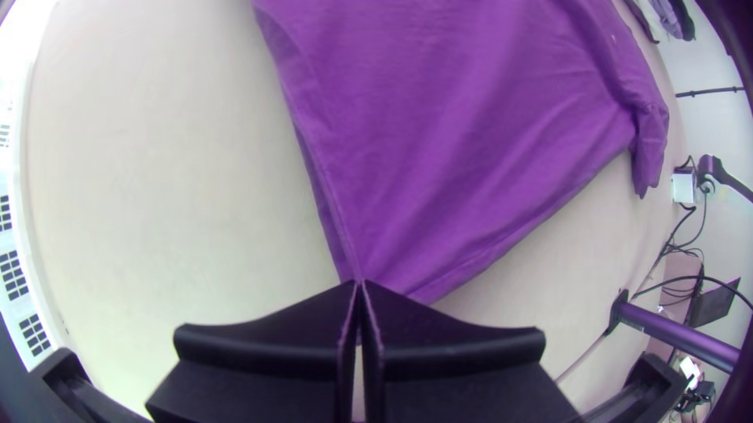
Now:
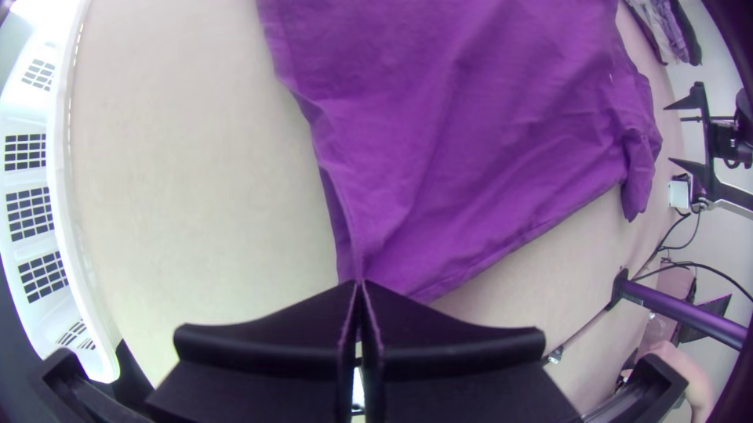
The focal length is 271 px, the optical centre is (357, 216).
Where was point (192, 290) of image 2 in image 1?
[153, 368]
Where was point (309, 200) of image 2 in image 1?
[230, 294]
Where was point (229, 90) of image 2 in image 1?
[138, 180]
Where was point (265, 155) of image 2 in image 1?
[180, 250]
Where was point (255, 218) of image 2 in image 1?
[186, 312]
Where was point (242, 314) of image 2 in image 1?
hidden
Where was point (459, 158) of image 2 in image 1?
[390, 235]
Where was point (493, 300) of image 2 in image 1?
hidden
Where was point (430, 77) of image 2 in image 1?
[345, 132]
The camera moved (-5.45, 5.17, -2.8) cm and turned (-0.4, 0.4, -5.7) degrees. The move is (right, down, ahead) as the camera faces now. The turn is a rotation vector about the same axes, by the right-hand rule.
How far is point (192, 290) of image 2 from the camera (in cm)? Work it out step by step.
In image 1: (153, 368)
Lens distortion: too large to triangulate
Depth ≈ 17.9 cm
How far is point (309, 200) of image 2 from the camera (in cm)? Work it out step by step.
In image 1: (230, 294)
Lens distortion: too large to triangulate
Depth ≈ 18.3 cm
